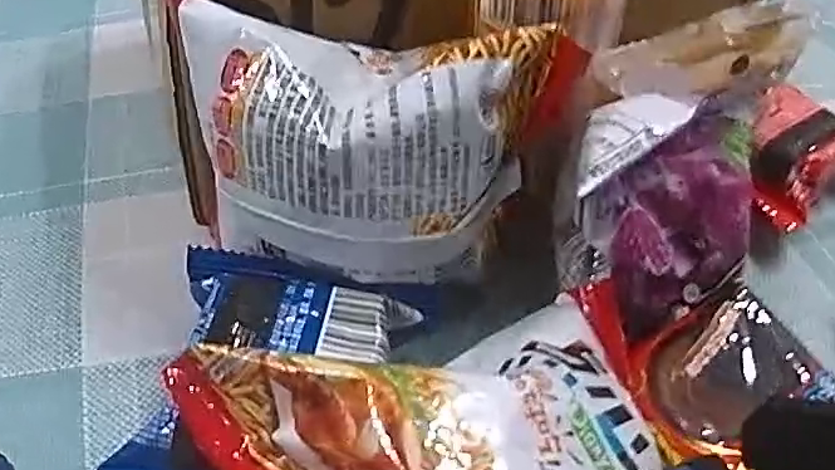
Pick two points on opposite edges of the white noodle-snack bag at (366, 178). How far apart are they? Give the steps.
Physical size ≈ 6.9 cm
Opposite edges: (358, 280), (378, 51)
Size in pixels = √((378 - 358)² + (280 - 51)²) = 230 px
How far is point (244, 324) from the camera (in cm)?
21.8
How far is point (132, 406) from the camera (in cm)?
23.9
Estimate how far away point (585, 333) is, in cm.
16.0
